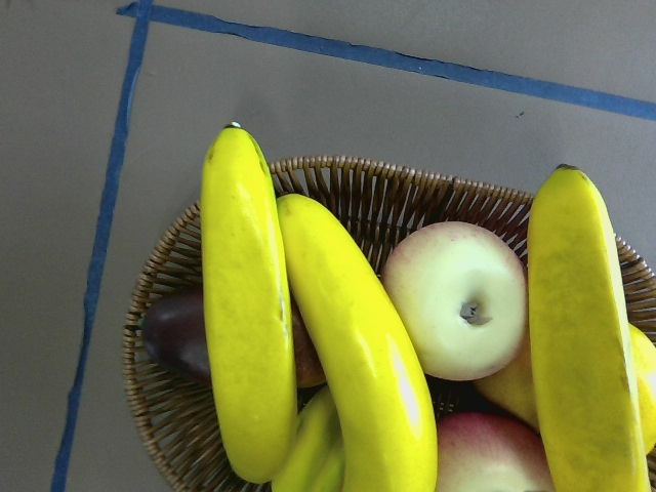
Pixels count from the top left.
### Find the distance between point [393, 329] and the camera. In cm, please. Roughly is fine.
Roughly 22 cm.

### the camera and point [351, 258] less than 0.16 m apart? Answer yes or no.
no

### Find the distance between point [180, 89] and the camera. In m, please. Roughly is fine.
The camera is 0.30 m from point [180, 89].

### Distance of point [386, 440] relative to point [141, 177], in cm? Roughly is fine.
Roughly 22 cm in a straight line.

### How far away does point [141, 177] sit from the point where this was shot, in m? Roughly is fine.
Around 0.31 m.

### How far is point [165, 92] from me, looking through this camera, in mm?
Close to 301 mm.

